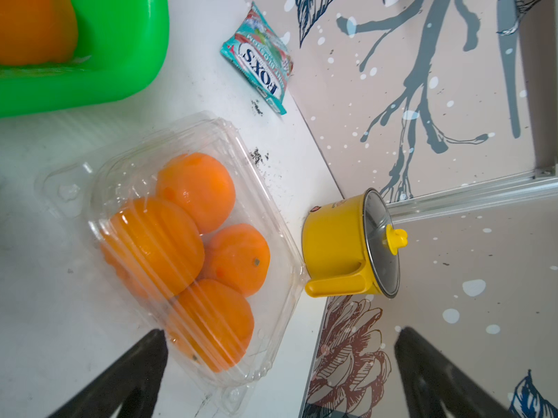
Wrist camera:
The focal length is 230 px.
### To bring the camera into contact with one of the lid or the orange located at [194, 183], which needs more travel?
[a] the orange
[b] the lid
[b] the lid

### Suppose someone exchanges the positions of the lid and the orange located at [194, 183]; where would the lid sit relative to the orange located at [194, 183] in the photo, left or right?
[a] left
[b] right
[a] left

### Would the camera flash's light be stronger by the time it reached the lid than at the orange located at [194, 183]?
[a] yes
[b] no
[b] no

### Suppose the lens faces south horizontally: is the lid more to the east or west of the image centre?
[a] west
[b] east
[a] west

